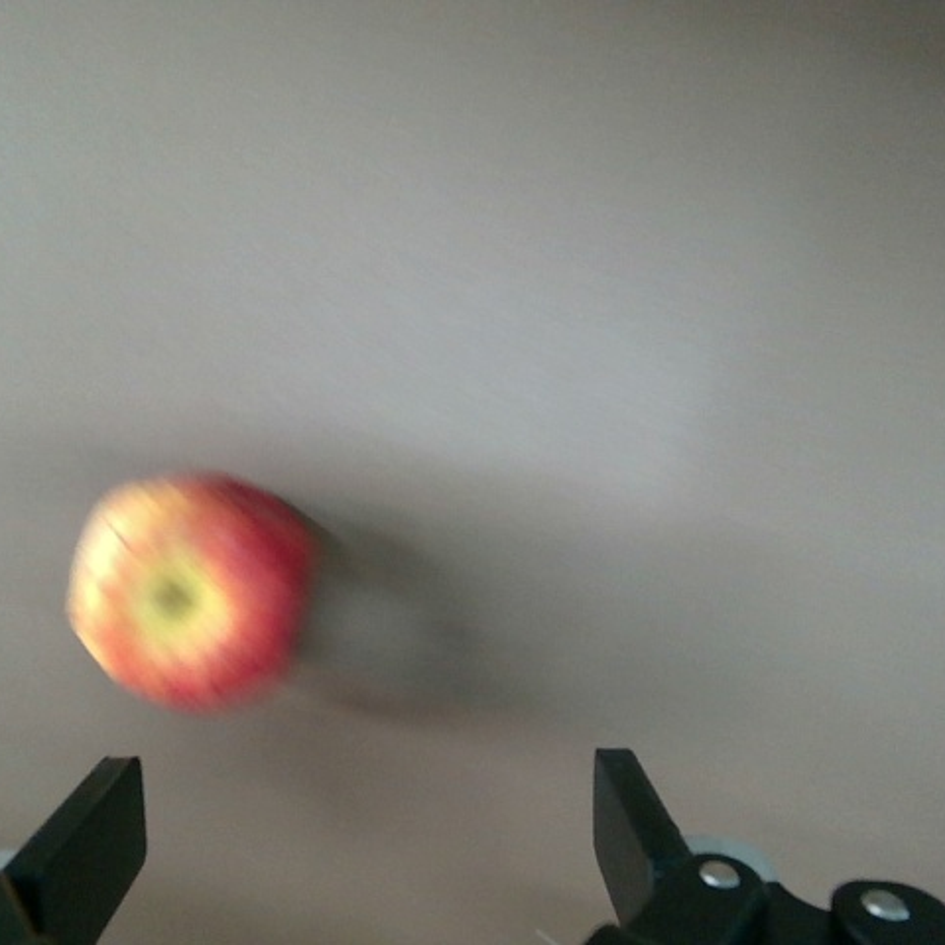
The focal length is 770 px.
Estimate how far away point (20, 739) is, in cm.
27.8
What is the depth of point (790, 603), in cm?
27.2
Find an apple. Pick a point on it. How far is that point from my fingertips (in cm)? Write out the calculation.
Where the fingertips would meet: pixel (373, 769), depth ≈ 16.4 cm
Apple: pixel (193, 566), depth ≈ 21.2 cm
Ahead = object depth - fingertip depth = 21.2 - 16.4 = 4.8 cm
Right of the fingertips ≈ -5.3 cm
Down from the fingertips ≈ -3.9 cm
Straight-line distance = √(ahead² + right² + down²) = √(4.8² + (-5.3)² + (-3.9)²) = 8.1 cm
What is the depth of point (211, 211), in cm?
26.3
